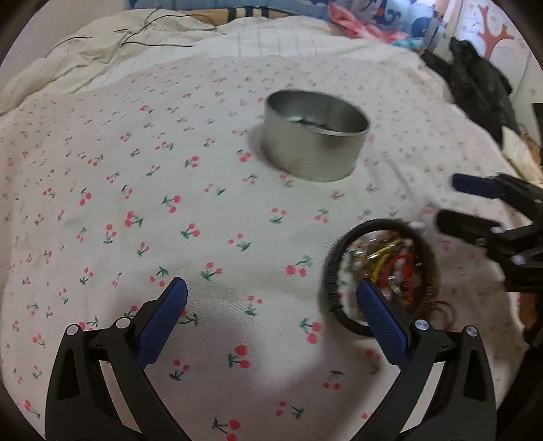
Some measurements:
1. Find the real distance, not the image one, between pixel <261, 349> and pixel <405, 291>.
Roughly 0.092 metres.
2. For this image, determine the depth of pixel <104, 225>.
Roughly 0.126 metres.
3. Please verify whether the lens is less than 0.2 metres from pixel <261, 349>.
Yes.
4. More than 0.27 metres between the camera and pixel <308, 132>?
No.
